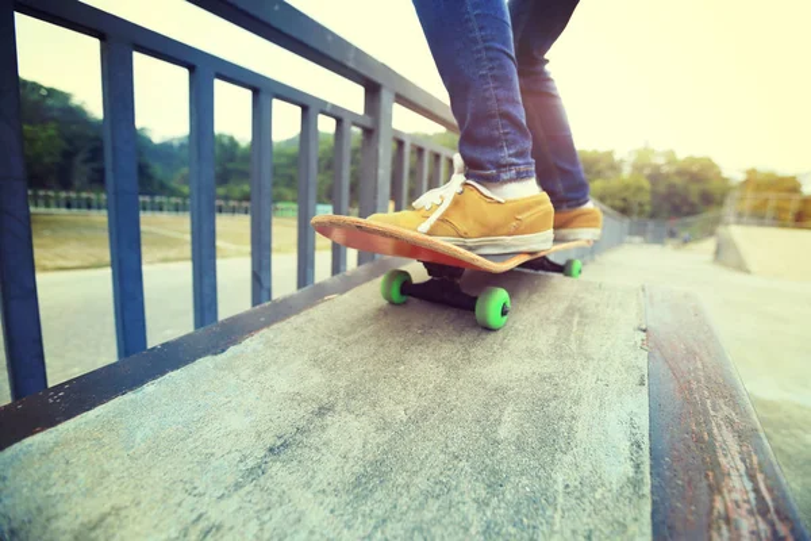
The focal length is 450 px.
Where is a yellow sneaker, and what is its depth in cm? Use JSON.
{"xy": [477, 218], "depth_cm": 69.0}
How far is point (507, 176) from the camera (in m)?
0.703
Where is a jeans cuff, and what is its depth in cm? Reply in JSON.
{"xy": [502, 175], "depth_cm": 70.1}
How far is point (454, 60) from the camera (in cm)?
66.7
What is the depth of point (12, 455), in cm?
39.8
